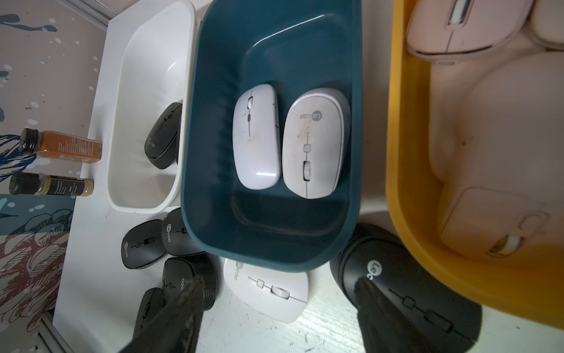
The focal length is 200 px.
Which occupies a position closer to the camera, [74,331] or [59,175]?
[74,331]

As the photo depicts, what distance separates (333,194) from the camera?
7.23 inches

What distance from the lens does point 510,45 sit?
11.5 cm

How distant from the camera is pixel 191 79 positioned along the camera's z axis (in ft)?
0.693

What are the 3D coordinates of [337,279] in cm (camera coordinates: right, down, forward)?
(4.5, 7.7, 15.7)

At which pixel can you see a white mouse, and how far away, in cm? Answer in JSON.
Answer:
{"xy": [262, 294], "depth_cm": 18.4}

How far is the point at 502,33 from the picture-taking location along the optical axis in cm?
11.2

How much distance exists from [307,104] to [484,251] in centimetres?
15.3

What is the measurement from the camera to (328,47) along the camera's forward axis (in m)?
0.207

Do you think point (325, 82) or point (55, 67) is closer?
point (325, 82)

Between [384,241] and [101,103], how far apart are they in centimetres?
63.9

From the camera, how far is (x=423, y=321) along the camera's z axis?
128 millimetres

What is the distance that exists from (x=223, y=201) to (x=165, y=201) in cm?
5.8

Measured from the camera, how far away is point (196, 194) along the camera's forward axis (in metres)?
0.201

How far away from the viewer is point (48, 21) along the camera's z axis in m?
0.469

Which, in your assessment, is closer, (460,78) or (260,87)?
(460,78)

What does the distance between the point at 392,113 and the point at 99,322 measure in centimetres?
54.9

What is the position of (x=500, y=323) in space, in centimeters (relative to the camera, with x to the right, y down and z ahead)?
(14.5, 9.1, 13.0)
